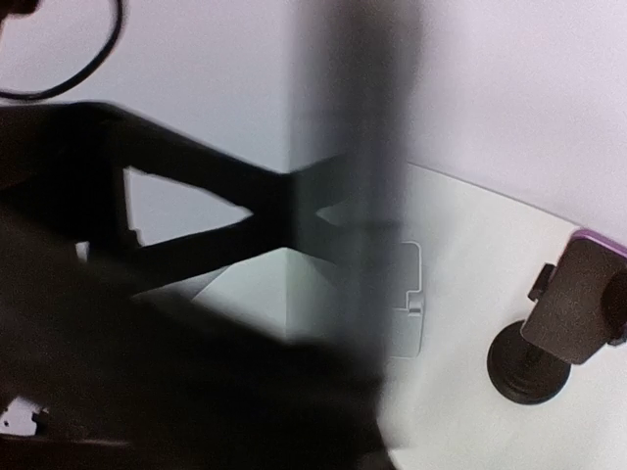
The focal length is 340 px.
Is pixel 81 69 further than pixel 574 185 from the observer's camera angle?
No

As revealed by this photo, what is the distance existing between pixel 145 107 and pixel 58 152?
1.364 feet

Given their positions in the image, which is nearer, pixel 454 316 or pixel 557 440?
pixel 557 440

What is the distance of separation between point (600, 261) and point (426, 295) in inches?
12.30

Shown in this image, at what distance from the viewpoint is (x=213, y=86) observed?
1.589ft

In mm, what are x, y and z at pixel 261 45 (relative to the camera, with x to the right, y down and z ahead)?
(-78, -324, 509)

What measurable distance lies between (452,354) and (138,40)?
0.594 m

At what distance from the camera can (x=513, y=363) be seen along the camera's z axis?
330mm

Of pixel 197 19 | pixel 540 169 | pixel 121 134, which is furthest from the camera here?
pixel 540 169

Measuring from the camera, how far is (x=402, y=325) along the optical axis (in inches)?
16.78

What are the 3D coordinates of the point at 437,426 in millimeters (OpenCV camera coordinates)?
(149, 218, 323)

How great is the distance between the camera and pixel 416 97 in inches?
22.79

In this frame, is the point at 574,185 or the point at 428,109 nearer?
the point at 574,185

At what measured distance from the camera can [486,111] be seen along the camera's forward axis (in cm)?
48.6

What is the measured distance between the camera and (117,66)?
37.1cm

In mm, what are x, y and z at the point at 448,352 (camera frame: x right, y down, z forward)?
(179, 149, 384)

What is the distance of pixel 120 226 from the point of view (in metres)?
0.103

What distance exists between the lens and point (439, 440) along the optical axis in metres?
0.310

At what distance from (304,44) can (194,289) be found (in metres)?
0.501

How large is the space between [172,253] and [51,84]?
0.409 m

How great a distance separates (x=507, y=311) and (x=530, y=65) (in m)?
0.357

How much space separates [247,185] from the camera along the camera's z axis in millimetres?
96

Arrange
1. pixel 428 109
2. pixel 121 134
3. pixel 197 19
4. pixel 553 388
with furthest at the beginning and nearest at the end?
pixel 428 109 > pixel 197 19 > pixel 553 388 > pixel 121 134
